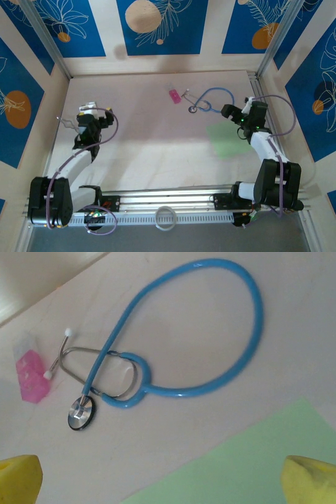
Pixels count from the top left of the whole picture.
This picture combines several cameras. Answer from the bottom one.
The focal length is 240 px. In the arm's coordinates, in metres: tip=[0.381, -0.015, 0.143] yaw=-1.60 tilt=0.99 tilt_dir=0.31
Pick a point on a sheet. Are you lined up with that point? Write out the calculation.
Sheet: pixel (239, 480)
Where the gripper would land, going straight down: (233, 483)
Offset right in the image ≈ 0.005 m
Offset up in the image ≈ 0.002 m
Image right, in the arm's axes = (cos(yaw), sin(yaw)) = (cos(-1.60), sin(-1.60)) = (-0.029, -1.000)
Image up, in the arm's axes = (-sin(yaw), cos(yaw)) = (1.000, -0.029)
Move = offset right × image right + offset up × image up = 0.005 × (-0.029, -1.000) + 0.002 × (1.000, -0.029) = (0.002, -0.005) m
Target = tip + move = (0.381, -0.015) + (0.002, -0.005) = (0.383, -0.020) m
Length of the move = √(0.002² + (-0.005)²) = 0.005 m
Lined up (within 0.02 m)? 0.005 < 0.02, so yes
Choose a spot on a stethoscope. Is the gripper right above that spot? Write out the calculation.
Stethoscope: pixel (171, 394)
Where the gripper would land, going straight down: (233, 483)
Offset right in the image ≈ -0.052 m
Offset up in the image ≈ 0.086 m
Image right, in the arm's axes = (cos(yaw), sin(yaw)) = (cos(-1.60), sin(-1.60)) = (-0.029, -1.000)
Image up, in the arm's axes = (-sin(yaw), cos(yaw)) = (1.000, -0.029)
Move = offset right × image right + offset up × image up = -0.052 × (-0.029, -1.000) + 0.086 × (1.000, -0.029) = (0.088, 0.050) m
Target = tip + move = (0.381, -0.015) + (0.088, 0.050) = (0.469, 0.035) m
Length of the move = √(0.088² + 0.050²) = 0.101 m
Lined up (within 0.02 m)? 0.101 ≥ 0.02, so no
